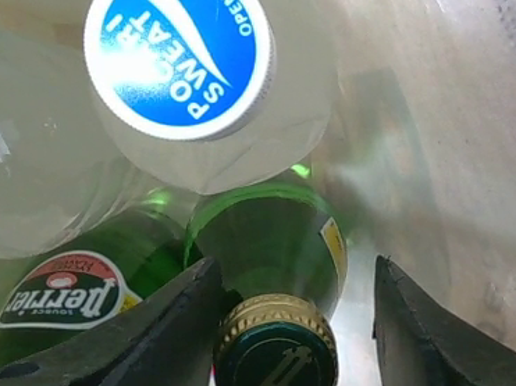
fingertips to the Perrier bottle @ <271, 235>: 0.026 metres
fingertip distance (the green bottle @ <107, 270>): 0.083 metres
